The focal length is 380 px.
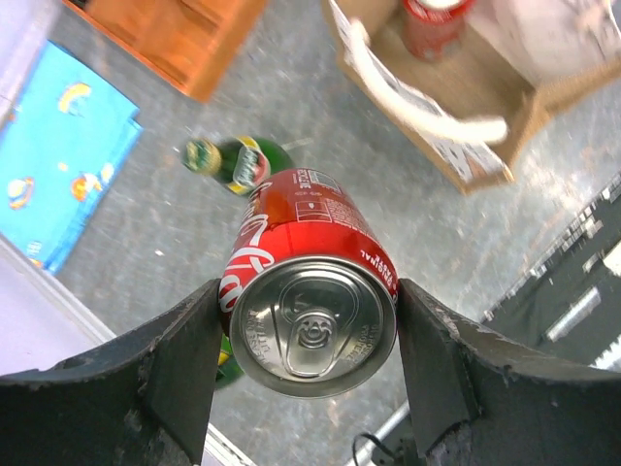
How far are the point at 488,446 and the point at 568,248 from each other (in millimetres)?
419

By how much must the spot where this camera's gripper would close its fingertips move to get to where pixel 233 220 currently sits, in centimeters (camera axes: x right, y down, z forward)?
(-10.6, -3.4, 34.8)

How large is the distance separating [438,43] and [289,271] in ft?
1.149

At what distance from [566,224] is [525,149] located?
0.093 m

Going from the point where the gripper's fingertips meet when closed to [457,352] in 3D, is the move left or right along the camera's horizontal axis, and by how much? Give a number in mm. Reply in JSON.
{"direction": "right", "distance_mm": 32}

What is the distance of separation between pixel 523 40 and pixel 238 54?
0.320 m

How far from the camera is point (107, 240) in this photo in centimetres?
54.5

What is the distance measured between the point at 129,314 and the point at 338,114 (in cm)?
40.7

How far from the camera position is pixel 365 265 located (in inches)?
4.69

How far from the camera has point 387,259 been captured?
5.19 inches

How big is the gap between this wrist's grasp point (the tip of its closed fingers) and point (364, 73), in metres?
0.138

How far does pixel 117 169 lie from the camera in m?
0.529

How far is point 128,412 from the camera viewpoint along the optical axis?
6.7cm

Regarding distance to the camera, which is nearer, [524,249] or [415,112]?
[415,112]

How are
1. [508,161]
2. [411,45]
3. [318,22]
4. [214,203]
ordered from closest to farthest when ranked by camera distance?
[508,161], [411,45], [318,22], [214,203]

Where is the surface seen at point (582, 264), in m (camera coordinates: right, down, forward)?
(0.289, 0.035, 0.407)

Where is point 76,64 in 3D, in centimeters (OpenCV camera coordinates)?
(-33.3, -23.3, 51.9)

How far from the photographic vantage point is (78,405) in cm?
5.3

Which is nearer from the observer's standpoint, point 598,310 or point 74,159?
point 598,310

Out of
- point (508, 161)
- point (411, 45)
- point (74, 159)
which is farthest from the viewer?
point (74, 159)

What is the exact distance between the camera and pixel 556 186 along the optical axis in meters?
0.407

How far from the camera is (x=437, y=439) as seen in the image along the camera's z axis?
94 millimetres

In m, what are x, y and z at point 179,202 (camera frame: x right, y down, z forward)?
(-0.186, -0.041, 0.513)

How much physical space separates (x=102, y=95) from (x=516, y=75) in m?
0.524

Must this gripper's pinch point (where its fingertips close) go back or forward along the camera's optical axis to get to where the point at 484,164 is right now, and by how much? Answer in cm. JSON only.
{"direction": "forward", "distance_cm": 15.5}

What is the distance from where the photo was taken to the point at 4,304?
0.554 meters

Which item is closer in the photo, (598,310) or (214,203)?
(598,310)
